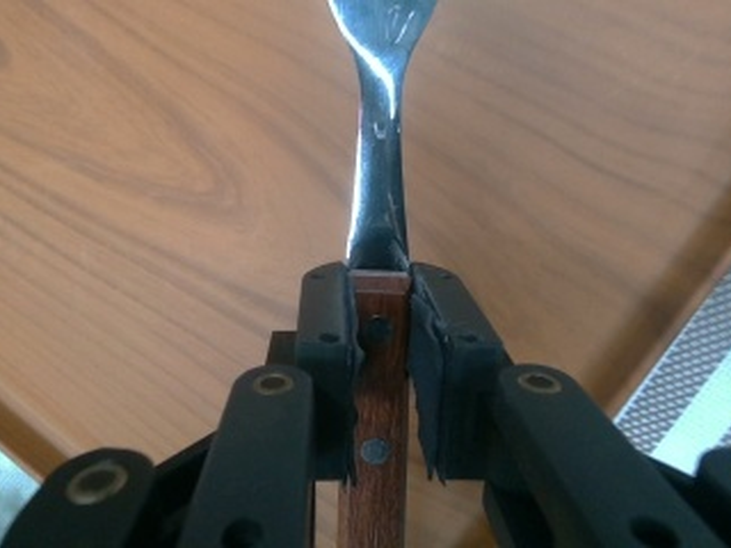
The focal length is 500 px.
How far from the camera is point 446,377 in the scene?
0.250 feet

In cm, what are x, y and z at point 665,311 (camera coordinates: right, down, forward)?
(7.8, 1.0, 13.3)

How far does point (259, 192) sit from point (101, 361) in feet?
0.278

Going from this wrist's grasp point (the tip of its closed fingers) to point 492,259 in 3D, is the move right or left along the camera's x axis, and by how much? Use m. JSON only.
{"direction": "right", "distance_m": 0.034}

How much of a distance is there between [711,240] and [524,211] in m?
0.045

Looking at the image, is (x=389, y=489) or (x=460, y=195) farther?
(x=460, y=195)

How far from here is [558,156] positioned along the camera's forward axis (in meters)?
0.139

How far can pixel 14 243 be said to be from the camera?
176 mm

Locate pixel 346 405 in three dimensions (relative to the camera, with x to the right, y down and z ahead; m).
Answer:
(-0.003, 0.020, 0.075)

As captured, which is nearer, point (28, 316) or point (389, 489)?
point (389, 489)

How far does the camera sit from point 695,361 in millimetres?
138

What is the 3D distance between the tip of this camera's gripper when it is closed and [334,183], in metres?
0.054

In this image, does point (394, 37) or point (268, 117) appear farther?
point (268, 117)

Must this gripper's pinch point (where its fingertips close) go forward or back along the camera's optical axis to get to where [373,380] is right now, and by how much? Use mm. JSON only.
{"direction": "back", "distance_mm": 20}

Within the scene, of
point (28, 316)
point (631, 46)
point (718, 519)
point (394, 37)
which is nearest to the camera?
point (718, 519)

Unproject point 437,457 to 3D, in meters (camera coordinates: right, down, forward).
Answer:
(0.011, 0.029, 0.080)

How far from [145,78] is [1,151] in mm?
65

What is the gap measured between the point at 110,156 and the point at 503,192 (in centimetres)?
13.1

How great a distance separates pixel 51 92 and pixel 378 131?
14.3cm

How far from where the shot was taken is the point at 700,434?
0.455ft

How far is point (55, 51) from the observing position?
16.8 centimetres

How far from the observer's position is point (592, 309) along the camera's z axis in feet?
0.458

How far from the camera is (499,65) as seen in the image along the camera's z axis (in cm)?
14.1

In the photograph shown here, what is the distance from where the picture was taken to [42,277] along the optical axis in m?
0.175

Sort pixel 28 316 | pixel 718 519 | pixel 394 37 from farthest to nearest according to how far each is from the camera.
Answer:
1. pixel 28 316
2. pixel 394 37
3. pixel 718 519

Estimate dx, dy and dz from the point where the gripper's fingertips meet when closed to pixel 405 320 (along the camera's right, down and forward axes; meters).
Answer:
(0.006, 0.002, -0.020)

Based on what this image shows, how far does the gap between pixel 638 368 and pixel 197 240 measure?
137 mm
